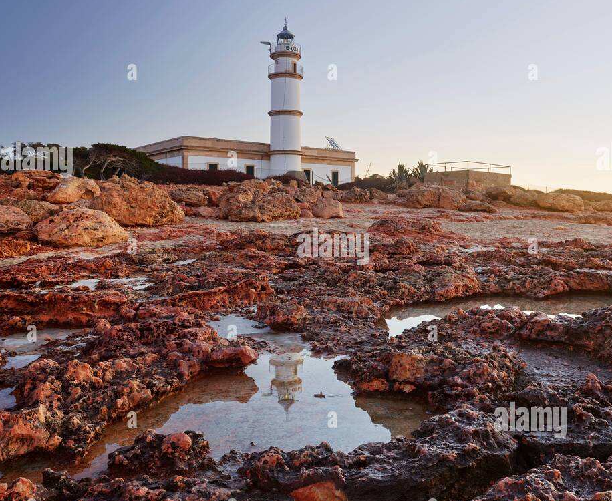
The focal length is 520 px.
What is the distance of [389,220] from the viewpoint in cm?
1347

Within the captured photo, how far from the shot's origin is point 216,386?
3.94 metres

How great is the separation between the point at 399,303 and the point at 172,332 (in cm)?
296

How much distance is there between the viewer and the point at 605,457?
2.56 meters

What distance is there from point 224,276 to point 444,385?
437cm

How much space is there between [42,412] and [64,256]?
283 inches

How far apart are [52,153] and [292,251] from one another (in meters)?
22.1

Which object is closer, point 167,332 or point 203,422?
point 203,422

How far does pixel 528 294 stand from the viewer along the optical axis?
22.5ft

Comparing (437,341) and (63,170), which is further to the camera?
(63,170)

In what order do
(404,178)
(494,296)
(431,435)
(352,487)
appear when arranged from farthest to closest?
(404,178) → (494,296) → (431,435) → (352,487)

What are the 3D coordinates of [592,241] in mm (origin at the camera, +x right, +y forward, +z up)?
(7340, 12961, 232)

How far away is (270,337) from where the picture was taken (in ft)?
16.9

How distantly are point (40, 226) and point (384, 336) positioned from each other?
28.7 ft

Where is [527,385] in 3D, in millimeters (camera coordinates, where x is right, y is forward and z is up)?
(1548, 3513, -944)

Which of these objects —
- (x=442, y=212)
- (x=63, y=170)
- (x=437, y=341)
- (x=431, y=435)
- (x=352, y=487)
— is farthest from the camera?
(x=63, y=170)

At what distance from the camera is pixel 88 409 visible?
332cm

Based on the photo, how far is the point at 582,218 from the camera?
20.3 meters

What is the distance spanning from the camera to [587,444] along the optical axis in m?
2.63

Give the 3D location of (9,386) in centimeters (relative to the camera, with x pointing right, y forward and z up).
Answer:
(-218, 391, -101)

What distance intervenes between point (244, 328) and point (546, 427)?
329 cm

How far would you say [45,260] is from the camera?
30.7 ft

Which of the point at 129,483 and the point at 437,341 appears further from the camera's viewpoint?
the point at 437,341
